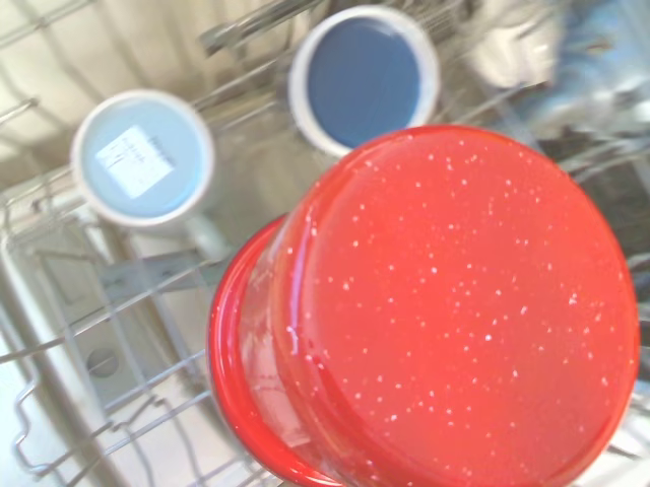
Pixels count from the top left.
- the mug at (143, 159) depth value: 13.9 inches
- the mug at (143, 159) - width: 3.3 inches
